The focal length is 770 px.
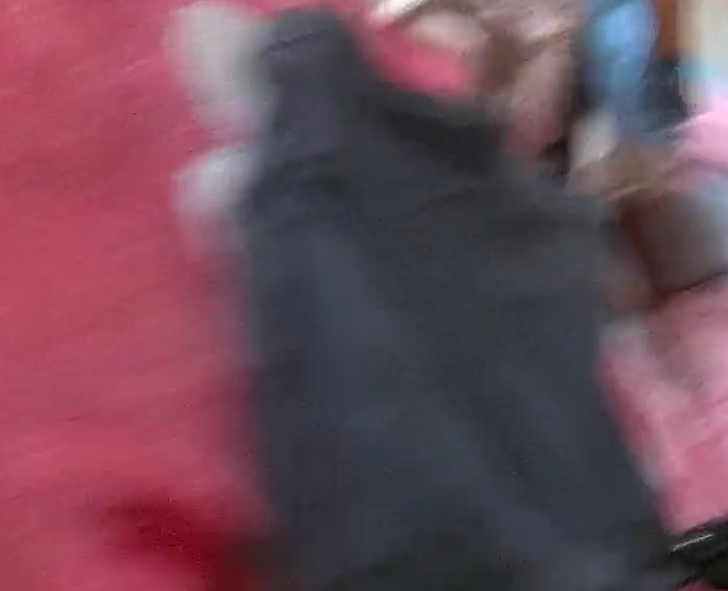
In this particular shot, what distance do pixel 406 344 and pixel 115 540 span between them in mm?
130

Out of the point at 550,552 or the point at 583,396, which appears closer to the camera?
the point at 550,552

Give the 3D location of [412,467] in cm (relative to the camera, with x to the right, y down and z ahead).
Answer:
(1.5, 5.1, 23.0)

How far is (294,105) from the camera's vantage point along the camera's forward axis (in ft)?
0.869

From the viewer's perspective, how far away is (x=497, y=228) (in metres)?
0.364

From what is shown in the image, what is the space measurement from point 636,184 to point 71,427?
0.639 metres

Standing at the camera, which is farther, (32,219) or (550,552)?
(550,552)

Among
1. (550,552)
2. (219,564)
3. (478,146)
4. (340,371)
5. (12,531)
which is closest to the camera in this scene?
(12,531)

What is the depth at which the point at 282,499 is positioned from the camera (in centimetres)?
20.1

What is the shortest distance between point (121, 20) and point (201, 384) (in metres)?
0.149

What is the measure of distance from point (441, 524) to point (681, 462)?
0.457 meters

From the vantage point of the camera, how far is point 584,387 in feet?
1.313

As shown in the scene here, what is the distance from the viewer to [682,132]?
672mm

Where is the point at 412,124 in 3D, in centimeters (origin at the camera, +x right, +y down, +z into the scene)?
(2.2, -7.4, 33.1)

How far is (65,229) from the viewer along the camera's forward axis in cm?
19.6

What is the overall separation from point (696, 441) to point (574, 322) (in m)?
0.372

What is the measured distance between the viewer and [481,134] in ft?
1.225

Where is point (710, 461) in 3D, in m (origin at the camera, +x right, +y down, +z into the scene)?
(0.330, 0.142, 0.668)

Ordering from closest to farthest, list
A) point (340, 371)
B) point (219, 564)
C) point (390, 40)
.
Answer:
point (219, 564), point (340, 371), point (390, 40)

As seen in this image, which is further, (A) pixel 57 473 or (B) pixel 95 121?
(B) pixel 95 121

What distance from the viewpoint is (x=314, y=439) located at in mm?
212

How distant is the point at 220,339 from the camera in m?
0.224

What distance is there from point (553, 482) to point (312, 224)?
162 millimetres
